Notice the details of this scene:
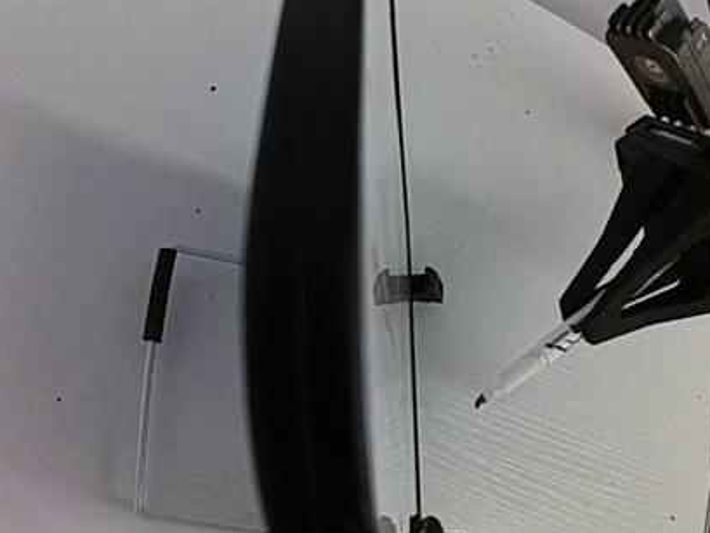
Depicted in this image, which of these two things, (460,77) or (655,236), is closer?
(655,236)

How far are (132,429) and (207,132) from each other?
0.208m

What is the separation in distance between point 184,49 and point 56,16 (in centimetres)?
11.9

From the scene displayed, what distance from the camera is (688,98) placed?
182mm

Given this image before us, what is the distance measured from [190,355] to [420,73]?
0.306m

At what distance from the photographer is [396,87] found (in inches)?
18.40

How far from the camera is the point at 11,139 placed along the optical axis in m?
0.355

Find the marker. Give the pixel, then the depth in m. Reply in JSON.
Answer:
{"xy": [526, 370], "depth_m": 0.228}

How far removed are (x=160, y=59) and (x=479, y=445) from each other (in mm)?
357

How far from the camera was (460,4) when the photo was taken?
554 mm

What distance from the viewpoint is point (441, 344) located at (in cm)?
36.8

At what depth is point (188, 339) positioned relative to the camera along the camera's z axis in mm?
328

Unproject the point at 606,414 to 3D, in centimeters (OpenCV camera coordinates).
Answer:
(17.1, 10.3, 37.3)

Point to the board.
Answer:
(313, 266)

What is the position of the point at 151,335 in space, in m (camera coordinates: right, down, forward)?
(-0.115, 0.040, 0.320)

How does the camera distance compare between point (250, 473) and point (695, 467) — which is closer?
point (250, 473)

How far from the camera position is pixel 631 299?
0.226 m

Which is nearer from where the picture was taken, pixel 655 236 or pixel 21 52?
pixel 655 236

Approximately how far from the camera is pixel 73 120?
375 mm
